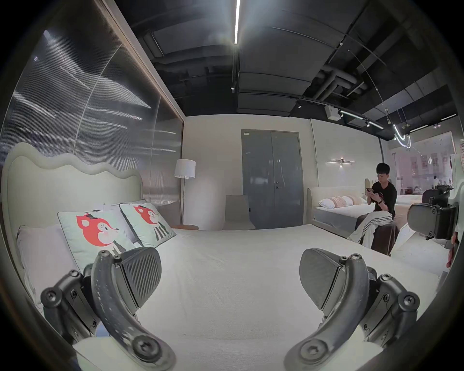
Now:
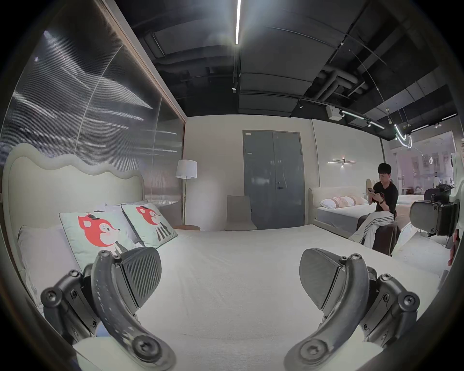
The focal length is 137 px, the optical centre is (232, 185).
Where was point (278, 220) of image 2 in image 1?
[277, 220]
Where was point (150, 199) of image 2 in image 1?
[148, 198]
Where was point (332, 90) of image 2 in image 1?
[331, 90]
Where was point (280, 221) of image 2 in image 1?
[279, 221]
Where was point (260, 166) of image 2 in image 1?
[259, 166]
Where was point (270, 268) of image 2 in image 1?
[268, 268]
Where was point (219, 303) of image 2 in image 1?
[217, 303]
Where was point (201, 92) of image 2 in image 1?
[200, 92]
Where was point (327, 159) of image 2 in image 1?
[325, 158]
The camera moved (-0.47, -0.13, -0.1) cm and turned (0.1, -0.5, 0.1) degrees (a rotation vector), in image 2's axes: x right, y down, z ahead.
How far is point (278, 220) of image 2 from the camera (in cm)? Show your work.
Same point in image 1: (277, 220)
Lens distortion: small
Corrected for the turn = (277, 220) rotated by (-0.1, 0.5, -0.1) degrees = (278, 220)
Parallax in x = 278 - 278 = 0 px, too small to triangulate
Depth by eye ≈ 296.1 cm
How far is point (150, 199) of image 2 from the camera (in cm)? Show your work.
Same point in image 1: (148, 198)
Lens distortion: too large to triangulate
Depth by eye ≈ 168.8 cm
